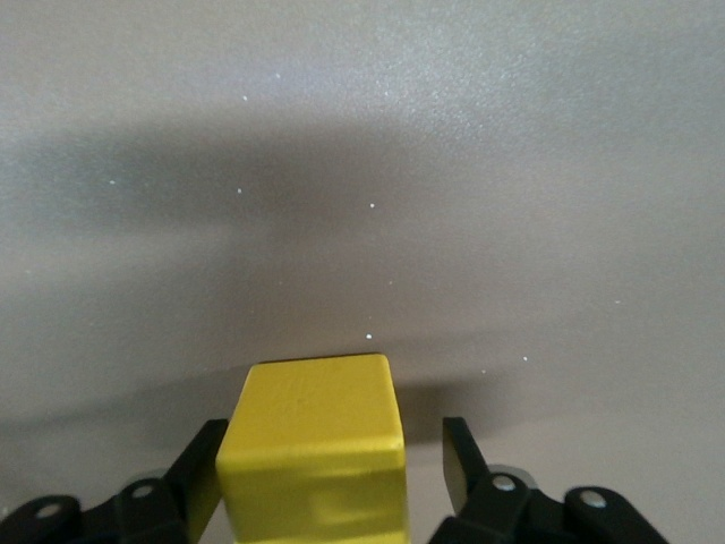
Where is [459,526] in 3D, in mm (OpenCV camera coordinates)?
(19, 51, 87)

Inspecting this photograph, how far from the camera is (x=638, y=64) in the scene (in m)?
0.14

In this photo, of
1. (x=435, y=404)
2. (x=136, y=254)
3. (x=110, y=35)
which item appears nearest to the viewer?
(x=110, y=35)

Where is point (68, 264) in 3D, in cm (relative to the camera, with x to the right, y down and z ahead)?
(-10.1, -0.3, 14.7)

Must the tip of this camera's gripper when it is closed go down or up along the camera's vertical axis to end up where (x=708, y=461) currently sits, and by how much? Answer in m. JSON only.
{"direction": "down", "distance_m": 0.020}

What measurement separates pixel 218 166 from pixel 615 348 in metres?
0.16

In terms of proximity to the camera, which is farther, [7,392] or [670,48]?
[7,392]

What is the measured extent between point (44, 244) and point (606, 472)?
233 millimetres

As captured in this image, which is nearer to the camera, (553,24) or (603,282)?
(553,24)

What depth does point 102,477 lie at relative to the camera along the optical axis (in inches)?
6.86

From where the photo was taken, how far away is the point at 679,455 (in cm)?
18.2

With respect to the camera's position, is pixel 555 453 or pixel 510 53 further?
pixel 555 453

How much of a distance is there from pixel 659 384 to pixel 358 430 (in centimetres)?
12.7

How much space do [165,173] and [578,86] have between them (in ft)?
0.44

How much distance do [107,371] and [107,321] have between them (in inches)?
0.80

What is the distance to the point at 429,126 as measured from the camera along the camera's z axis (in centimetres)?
13.9

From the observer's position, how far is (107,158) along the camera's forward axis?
5.42 inches

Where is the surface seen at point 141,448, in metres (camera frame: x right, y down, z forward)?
(-0.088, 0.069, 0.171)

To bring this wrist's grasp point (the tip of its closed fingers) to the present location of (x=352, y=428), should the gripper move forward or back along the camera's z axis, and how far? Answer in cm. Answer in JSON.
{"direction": "back", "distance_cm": 3.9}

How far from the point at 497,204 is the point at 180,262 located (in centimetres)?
10.9

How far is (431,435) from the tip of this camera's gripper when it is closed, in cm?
3.9

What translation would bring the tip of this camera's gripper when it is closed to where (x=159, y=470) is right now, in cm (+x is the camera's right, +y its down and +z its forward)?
(-7.0, 1.8, 0.7)

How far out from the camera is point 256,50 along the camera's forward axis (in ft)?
0.43

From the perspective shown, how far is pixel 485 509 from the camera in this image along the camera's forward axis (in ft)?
0.32

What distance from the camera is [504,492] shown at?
0.345 feet

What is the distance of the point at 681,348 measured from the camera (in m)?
0.17

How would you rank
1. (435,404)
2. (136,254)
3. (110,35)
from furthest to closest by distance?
(435,404) > (136,254) > (110,35)
